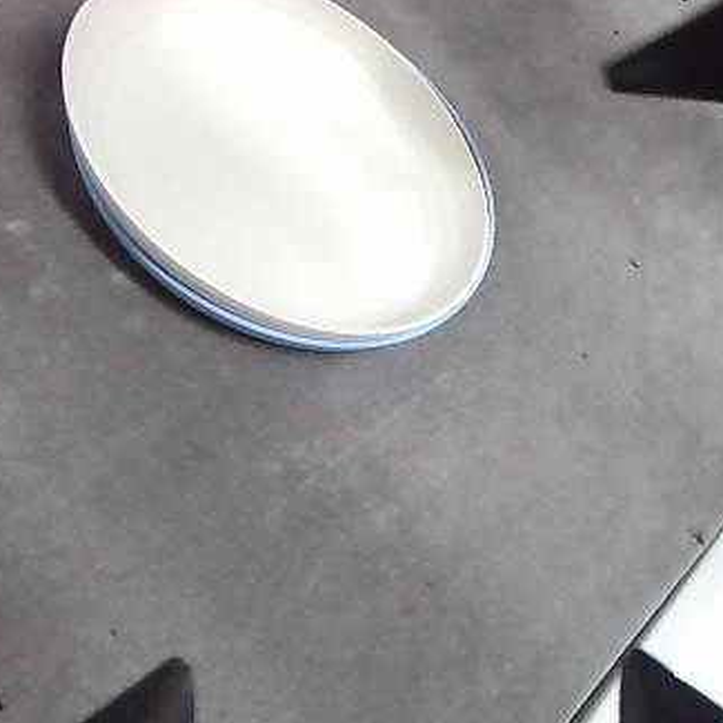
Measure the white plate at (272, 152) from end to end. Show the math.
Real size ≈ 20.9 cm
Edges: (81, 10), (461, 304)
Size in the image = √((461 − 81)² + (304 − 10)²) = 480 px
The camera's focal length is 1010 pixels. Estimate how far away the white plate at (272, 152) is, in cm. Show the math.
Depth = focal length × real size / size in the image = 1010 × 20.9 / 480 = 44.0 cm
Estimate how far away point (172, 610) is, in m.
0.369
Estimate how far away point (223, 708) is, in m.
0.361
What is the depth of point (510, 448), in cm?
47.1
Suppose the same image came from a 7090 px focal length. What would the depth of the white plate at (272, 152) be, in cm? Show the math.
Depth = focal length × real size / size in the image = 7090 × 20.9 / 480 = 308.7 cm
